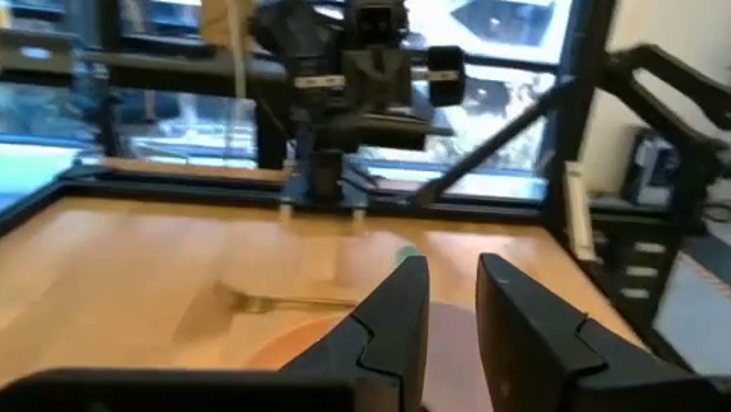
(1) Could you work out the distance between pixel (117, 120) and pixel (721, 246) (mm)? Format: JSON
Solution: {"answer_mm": 3670}
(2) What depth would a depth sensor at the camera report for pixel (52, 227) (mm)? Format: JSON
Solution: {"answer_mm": 630}
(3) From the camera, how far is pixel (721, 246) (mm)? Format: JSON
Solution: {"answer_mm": 3146}
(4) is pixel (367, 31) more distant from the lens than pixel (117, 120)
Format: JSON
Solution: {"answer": false}
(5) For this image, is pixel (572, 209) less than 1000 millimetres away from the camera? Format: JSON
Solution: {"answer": true}
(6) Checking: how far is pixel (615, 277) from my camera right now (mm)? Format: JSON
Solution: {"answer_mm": 804}
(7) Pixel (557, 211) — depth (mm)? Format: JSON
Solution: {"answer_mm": 747}
